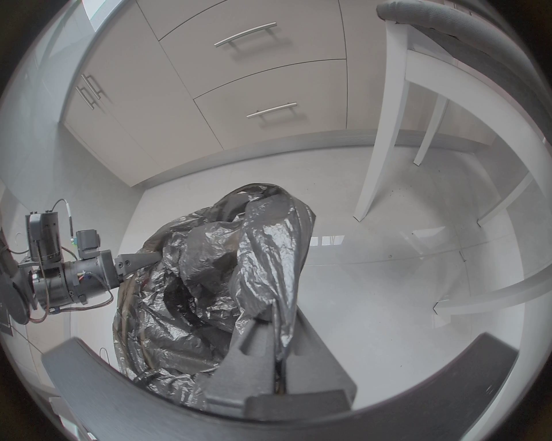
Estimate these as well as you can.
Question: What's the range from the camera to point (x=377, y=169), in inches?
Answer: 9.1

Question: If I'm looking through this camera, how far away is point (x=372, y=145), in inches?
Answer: 19.9

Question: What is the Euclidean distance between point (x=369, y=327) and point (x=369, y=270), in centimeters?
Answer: 13.9

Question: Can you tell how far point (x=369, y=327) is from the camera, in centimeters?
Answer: 26.1

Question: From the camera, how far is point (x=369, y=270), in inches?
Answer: 12.7

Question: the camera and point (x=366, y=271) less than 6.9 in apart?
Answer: no

